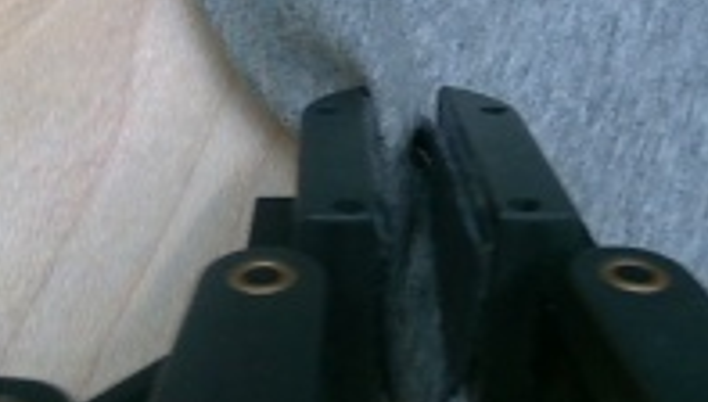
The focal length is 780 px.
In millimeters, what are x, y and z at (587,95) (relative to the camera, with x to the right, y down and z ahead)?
(32, -15, 107)

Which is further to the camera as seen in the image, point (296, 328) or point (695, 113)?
point (695, 113)

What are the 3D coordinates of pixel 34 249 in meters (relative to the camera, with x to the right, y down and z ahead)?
(-0.044, 0.007, 0.107)

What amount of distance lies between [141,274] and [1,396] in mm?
46

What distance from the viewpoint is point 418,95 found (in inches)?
4.14

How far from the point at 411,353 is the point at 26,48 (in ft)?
0.241

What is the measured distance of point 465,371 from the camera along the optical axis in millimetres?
85

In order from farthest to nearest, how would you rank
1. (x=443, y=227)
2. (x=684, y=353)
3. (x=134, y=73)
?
1. (x=134, y=73)
2. (x=443, y=227)
3. (x=684, y=353)

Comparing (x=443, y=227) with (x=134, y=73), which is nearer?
(x=443, y=227)

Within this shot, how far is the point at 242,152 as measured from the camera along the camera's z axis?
4.51 inches

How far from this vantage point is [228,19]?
0.354ft

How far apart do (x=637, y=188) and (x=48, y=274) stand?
8.0cm

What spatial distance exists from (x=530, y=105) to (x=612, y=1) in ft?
0.075

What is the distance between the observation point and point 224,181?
113mm

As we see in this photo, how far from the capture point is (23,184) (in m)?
0.109

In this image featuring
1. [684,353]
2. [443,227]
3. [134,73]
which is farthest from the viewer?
[134,73]

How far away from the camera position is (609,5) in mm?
113

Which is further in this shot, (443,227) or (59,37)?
(59,37)

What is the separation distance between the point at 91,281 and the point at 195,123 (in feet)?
0.089

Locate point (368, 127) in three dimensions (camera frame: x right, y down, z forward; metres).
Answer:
(0.002, -0.009, 0.093)

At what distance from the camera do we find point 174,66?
11.8 centimetres

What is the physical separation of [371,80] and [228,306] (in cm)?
4.3

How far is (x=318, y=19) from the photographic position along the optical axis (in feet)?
0.335
